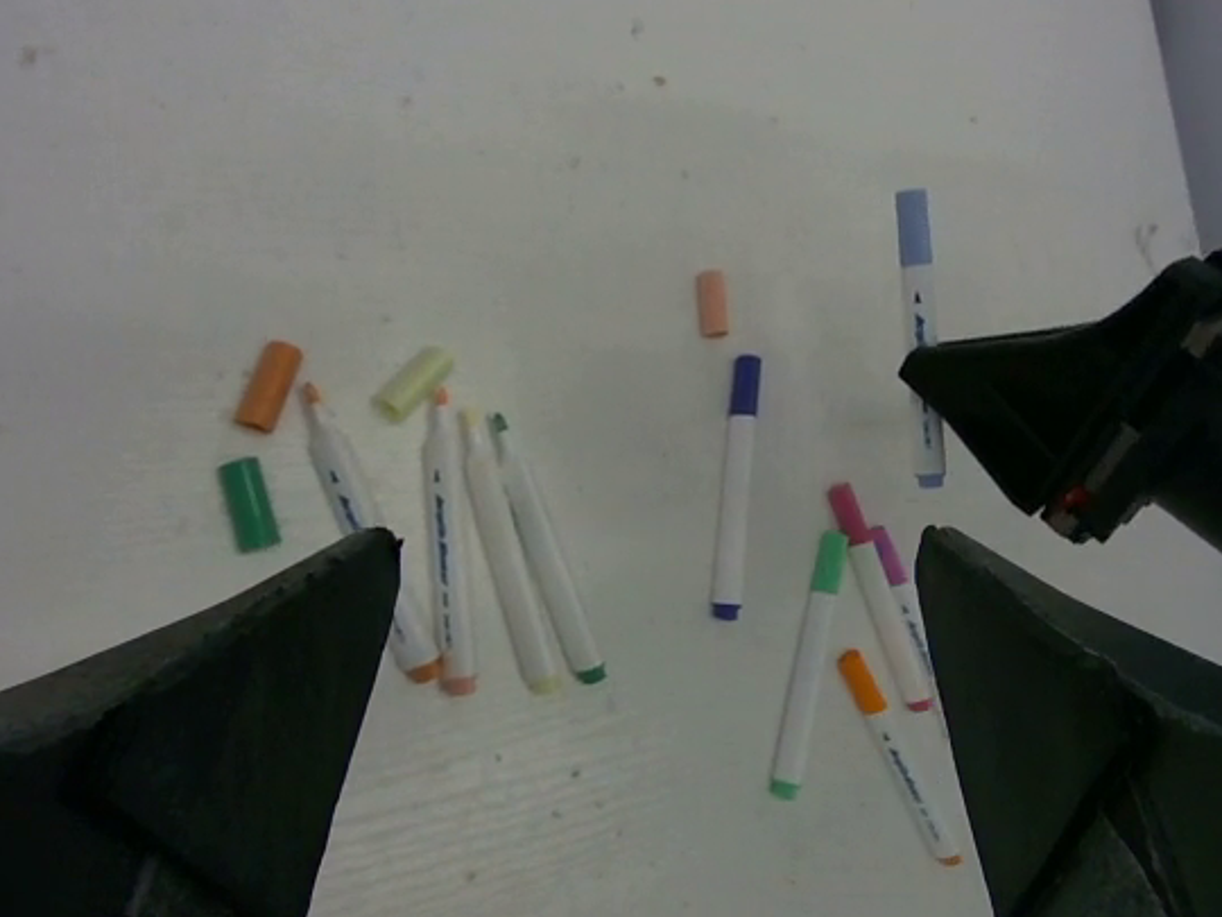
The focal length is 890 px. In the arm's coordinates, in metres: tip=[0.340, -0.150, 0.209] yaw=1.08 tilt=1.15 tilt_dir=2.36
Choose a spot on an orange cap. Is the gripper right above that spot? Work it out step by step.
Orange cap: pixel (277, 367)
Going straight down, the gripper lands at: (371, 566)
Gap right in the picture ≈ -0.039 m
Gap up in the picture ≈ 0.065 m
Picture right, in the arm's axes = (cos(yaw), sin(yaw)) = (cos(1.08), sin(1.08)) = (0.471, 0.882)
Picture up, in the arm's axes = (-sin(yaw), cos(yaw)) = (-0.882, 0.471)
Move = gap right × picture right + gap up × picture up = -0.039 × (0.471, 0.882) + 0.065 × (-0.882, 0.471) = (-0.076, -0.004) m
Target = tip + move = (0.340, -0.150) + (-0.076, -0.004) = (0.264, -0.154) m
Length of the move = √((-0.076)² + (-0.004)²) = 0.076 m
Lined up (within 0.02 m)? 0.076 ≥ 0.02, so no
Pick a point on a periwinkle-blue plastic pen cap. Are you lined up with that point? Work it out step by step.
Periwinkle-blue plastic pen cap: pixel (915, 236)
Going straight down, the gripper lands at: (371, 566)
Gap right in the picture ≈ 0.182 m
Gap up in the picture ≈ 0.135 m
Picture right, in the arm's axes = (cos(yaw), sin(yaw)) = (cos(1.08), sin(1.08)) = (0.471, 0.882)
Picture up, in the arm's axes = (-sin(yaw), cos(yaw)) = (-0.882, 0.471)
Move = gap right × picture right + gap up × picture up = 0.182 × (0.471, 0.882) + 0.135 × (-0.882, 0.471) = (-0.033, 0.224) m
Target = tip + move = (0.340, -0.150) + (-0.033, 0.224) = (0.307, 0.074) m
Length of the move = √((-0.033)² + 0.224²) = 0.226 m
Lined up (within 0.02 m)? 0.226 ≥ 0.02, so no
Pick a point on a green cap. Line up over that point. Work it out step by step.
Green cap: pixel (241, 476)
Going straight down, the gripper lands at: (371, 566)
Gap right in the picture ≈ -0.045 m
Gap up in the picture ≈ 0.028 m
Picture right, in the arm's axes = (cos(yaw), sin(yaw)) = (cos(1.08), sin(1.08)) = (0.471, 0.882)
Picture up, in the arm's axes = (-sin(yaw), cos(yaw)) = (-0.882, 0.471)
Move = gap right × picture right + gap up × picture up = -0.045 × (0.471, 0.882) + 0.028 × (-0.882, 0.471) = (-0.046, -0.027) m
Target = tip + move = (0.340, -0.150) + (-0.046, -0.027) = (0.294, -0.177) m
Length of the move = √((-0.046)² + (-0.027)²) = 0.053 m
Lined up before moving (within 0.02 m)? 0.053 ≥ 0.02, so no
